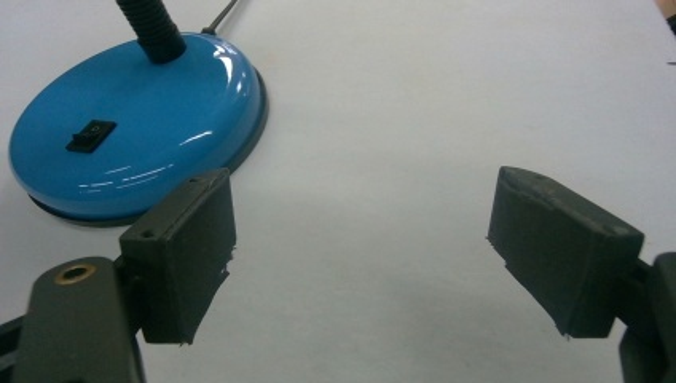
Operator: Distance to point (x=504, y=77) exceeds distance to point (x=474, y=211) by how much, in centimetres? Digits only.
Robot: 5.2
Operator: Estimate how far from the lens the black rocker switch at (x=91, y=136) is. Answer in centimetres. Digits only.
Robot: 16.8
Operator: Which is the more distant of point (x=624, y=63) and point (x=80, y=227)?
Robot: point (x=624, y=63)
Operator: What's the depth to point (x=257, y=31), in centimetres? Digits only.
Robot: 26.6
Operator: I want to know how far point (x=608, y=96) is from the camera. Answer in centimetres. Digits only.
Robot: 18.6
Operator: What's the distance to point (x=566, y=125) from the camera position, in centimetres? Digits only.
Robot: 17.6
